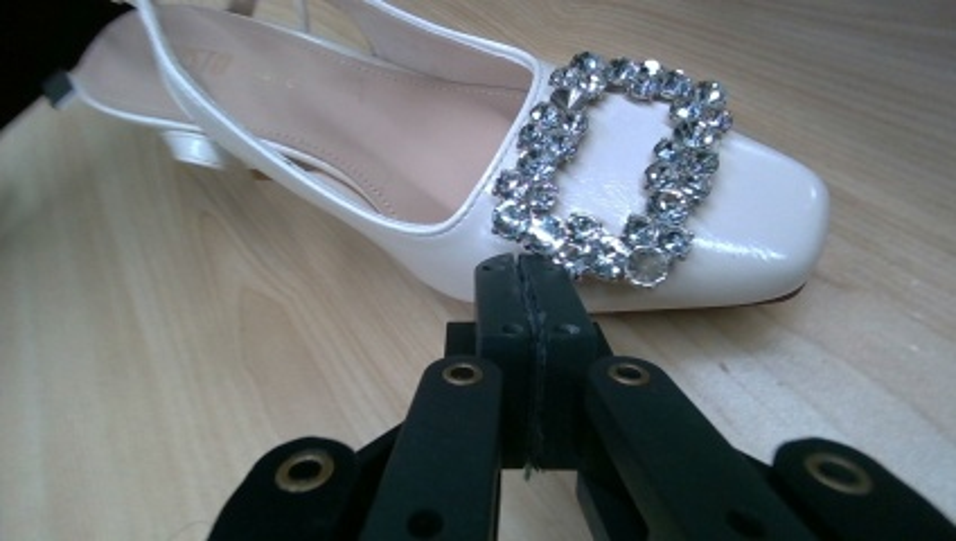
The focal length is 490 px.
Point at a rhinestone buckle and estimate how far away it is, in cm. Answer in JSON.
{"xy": [632, 255], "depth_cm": 9.9}
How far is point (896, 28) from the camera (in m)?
0.14
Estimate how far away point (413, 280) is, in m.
0.16
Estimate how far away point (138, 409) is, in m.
0.18
